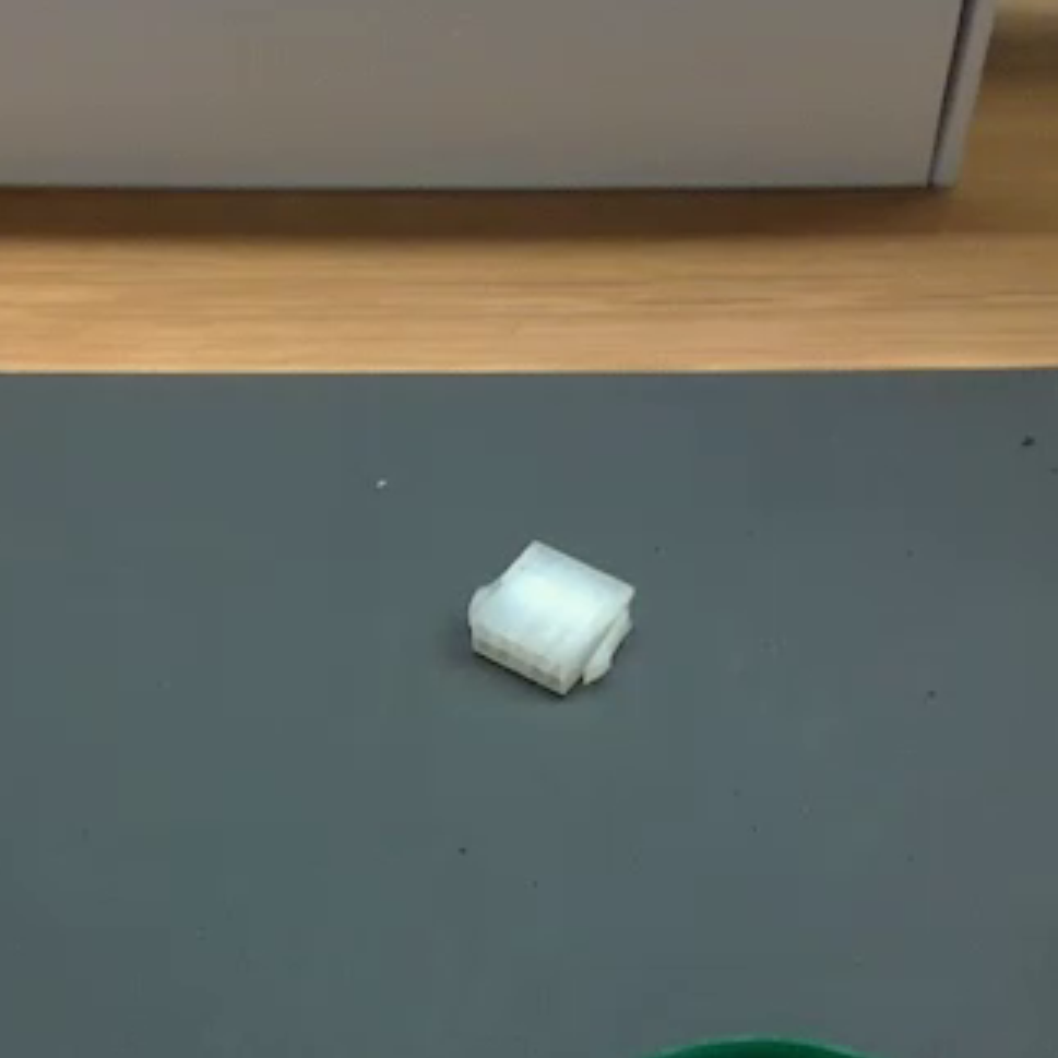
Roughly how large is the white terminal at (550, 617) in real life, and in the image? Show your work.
True span ~ 2.8 cm
Edges: (489, 585), (614, 650)
Span in pixels = sqrt((614 - 489)**2 + (650 - 585)**2) = 141 px
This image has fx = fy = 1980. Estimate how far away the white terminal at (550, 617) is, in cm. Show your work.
Depth = focal length * true span / span in pixels = 1980 * 2.8 / 141 = 39.3 cm
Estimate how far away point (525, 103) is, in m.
0.474
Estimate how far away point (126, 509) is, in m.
0.432
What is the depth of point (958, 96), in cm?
46.5
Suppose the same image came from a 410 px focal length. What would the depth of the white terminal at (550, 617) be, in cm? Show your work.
Depth = focal length * true span / span in pixels = 410 * 2.8 / 141 = 8.1 cm
